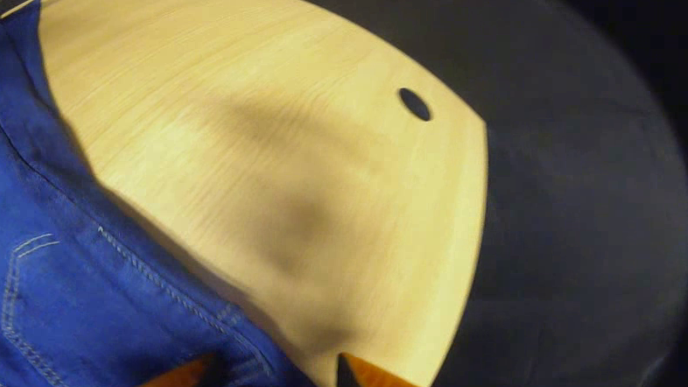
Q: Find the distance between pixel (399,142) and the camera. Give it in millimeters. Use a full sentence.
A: Pixel (399,142) lies at roughly 284 mm from the camera.
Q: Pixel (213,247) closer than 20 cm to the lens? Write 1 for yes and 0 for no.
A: 1
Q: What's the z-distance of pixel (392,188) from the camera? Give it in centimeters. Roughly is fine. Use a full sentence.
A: Pixel (392,188) is at a depth of 25 cm.
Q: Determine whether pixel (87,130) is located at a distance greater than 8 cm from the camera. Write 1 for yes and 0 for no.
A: 1
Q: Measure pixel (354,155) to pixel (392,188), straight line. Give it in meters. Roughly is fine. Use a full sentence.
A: Measured point to point, pixel (354,155) and pixel (392,188) are 0.05 m apart.
